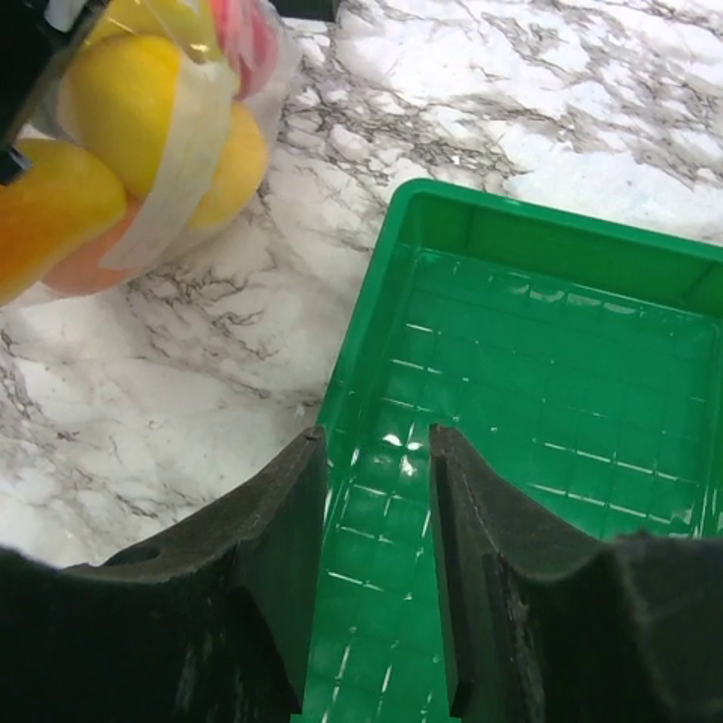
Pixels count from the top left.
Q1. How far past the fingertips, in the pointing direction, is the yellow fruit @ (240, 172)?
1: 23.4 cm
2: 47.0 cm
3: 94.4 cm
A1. 1

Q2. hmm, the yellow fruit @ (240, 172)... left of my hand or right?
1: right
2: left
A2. 2

